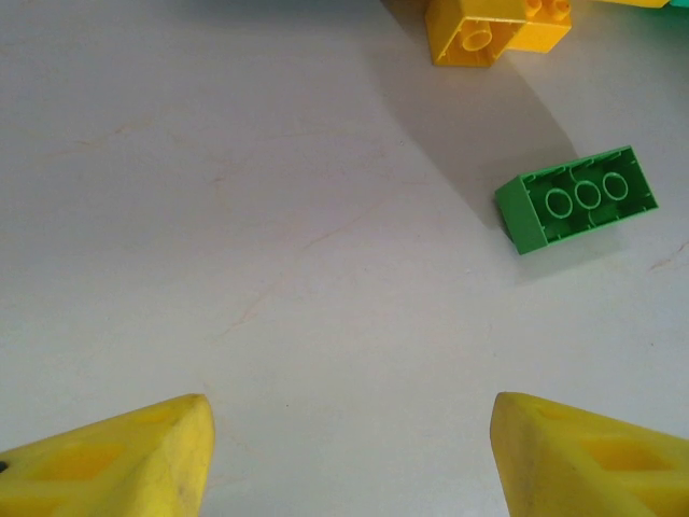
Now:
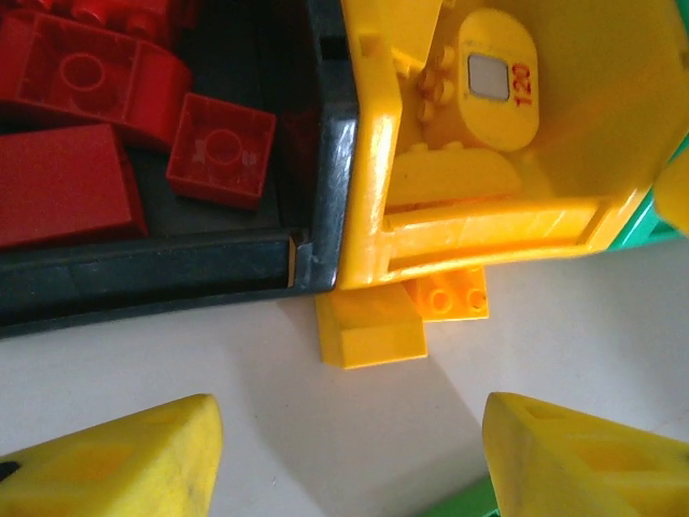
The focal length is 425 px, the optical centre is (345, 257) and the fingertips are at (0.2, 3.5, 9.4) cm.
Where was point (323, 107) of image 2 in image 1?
out of view
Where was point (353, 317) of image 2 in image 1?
out of view
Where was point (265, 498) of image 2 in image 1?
[394, 153]
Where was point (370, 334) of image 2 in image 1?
out of view
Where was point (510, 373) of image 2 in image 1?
[589, 101]
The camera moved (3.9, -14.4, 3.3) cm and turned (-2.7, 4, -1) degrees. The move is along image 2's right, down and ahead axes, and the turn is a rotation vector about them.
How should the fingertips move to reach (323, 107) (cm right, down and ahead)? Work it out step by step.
Match in image 1: out of view, so can't triangulate
Depth by eye ≈ 9.9 cm
Right of the camera = (x − centre x) × depth / focal length = (323 − 345) × 9.9 / 425 = -0.5 cm
Down from the camera = (y − centre y) × depth / focal length = (107 − 257) × 9.9 / 425 = -3.5 cm
From the fingertips = (right, down, depth) − fingertips = (-0.5, -3.5, 9.9) − (0.2, 3.5, 9.4) = (-0.7, -7.0, 0.5) cm
Between the fingers? no
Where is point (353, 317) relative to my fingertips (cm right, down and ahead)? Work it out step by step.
Match in image 1: out of view, so can't triangulate
Depth by eye ≈ 14.4 cm
Right of the camera = (x − centre x) × depth / focal length = (353 − 345) × 14.4 / 425 = 0.3 cm
Down from the camera = (y − centre y) × depth / focal length = (317 − 257) × 14.4 / 425 = 2.0 cm
From the fingertips = (right, down, depth) − fingertips = (0.3, 2.0, 14.4) − (0.2, 3.5, 9.4) = (0.1, -1.5, 5.0) cm
Between the fingers? no
